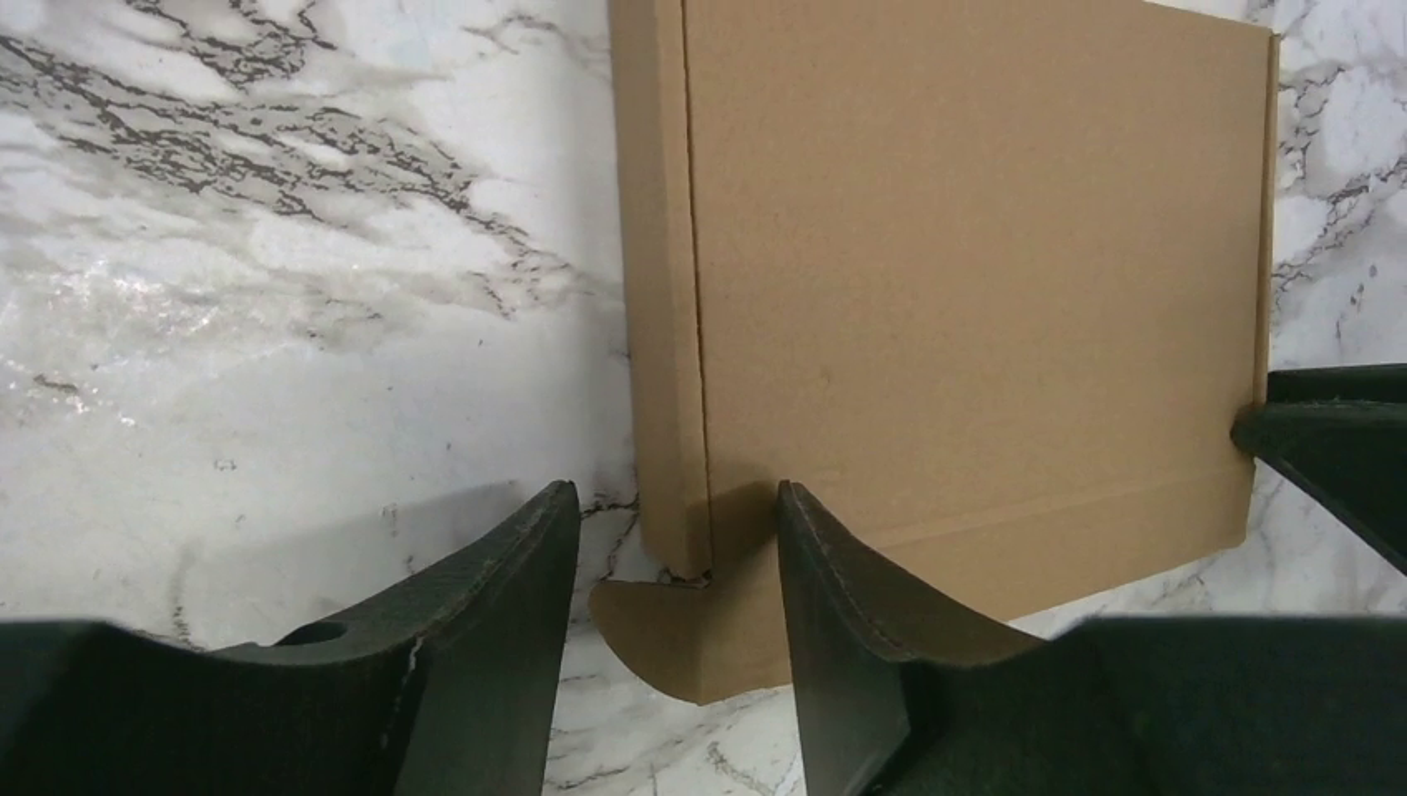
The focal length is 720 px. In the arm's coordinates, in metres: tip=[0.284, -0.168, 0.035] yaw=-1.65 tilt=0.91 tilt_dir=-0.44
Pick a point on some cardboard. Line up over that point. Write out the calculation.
Cardboard: pixel (944, 186)
Spot straight below the gripper: (675, 497)
Gap right in the image ≈ 0.062 m
Gap up in the image ≈ 0.068 m
Image right, in the arm's axes = (cos(yaw), sin(yaw)) = (cos(-1.65), sin(-1.65)) = (-0.079, -0.997)
Image up, in the arm's axes = (-sin(yaw), cos(yaw)) = (0.997, -0.079)
Move = gap right × image right + gap up × image up = 0.062 × (-0.079, -0.997) + 0.068 × (0.997, -0.079) = (0.063, -0.067) m
Target = tip + move = (0.284, -0.168) + (0.063, -0.067) = (0.347, -0.235) m
Distance to move = √(0.063² + (-0.067)²) = 0.092 m
Lined up before the move (within 0.02 m)? 0.092 ≥ 0.02, so no
